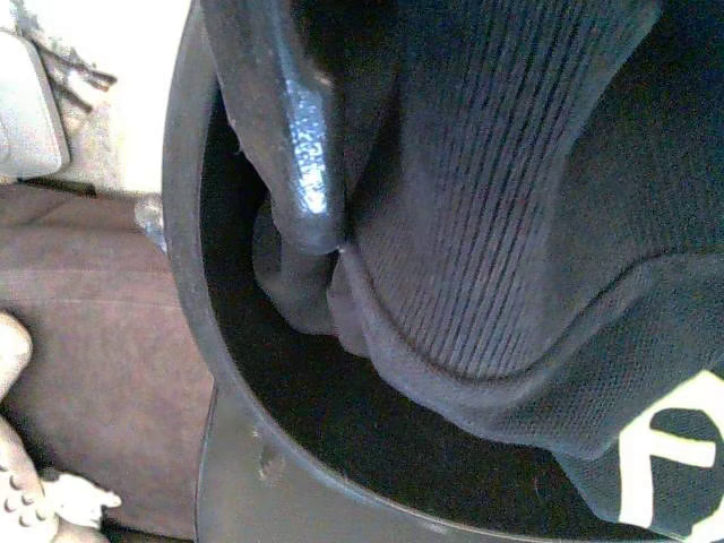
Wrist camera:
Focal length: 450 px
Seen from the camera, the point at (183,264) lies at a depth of 5.2 in.
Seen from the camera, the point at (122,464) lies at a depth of 21.9 in.
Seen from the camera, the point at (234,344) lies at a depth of 5.8 in.
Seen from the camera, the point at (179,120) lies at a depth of 4.3 in.
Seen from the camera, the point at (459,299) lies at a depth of 2.8 in.
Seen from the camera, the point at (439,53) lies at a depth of 2.4 in.
